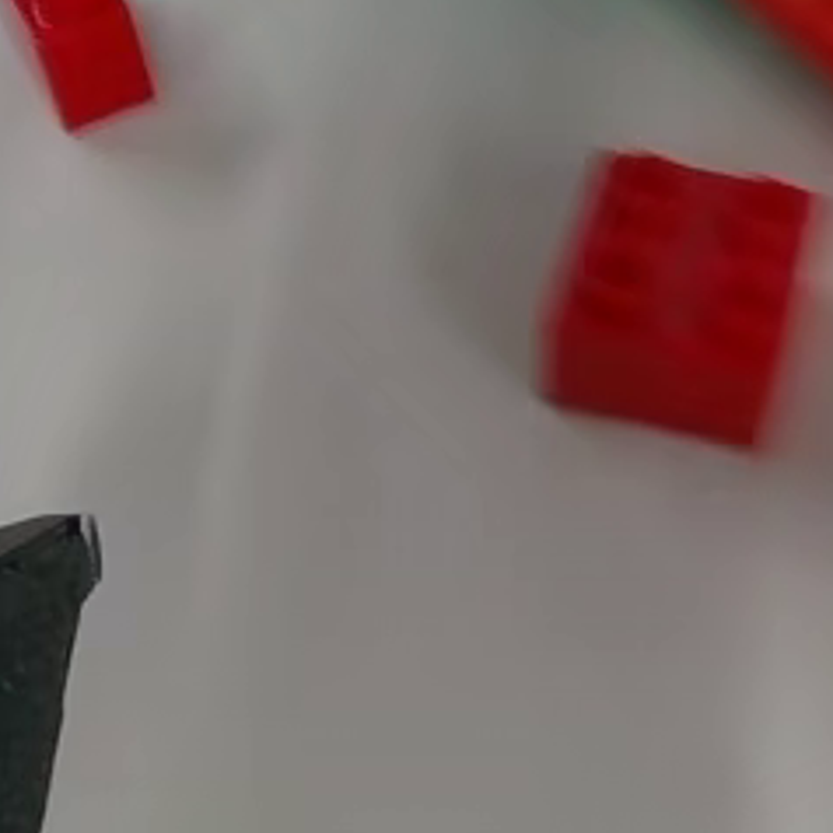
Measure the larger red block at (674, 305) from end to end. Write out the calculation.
True size ≈ 3.7 cm
Opposite edges: (648, 425), (704, 169)
Apparent size = √((704 − 648)² + (425 − 169)²) = 262 px
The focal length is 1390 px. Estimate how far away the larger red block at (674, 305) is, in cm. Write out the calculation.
Depth = focal length × true size / apparent size = 1390 × 3.7 / 262 = 19.6 cm
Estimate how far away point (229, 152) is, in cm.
22.7
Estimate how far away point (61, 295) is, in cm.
21.3
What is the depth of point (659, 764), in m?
0.17
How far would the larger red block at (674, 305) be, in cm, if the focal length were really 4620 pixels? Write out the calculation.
Depth = focal length × true size / apparent size = 4620 × 3.7 / 262 = 65.2 cm
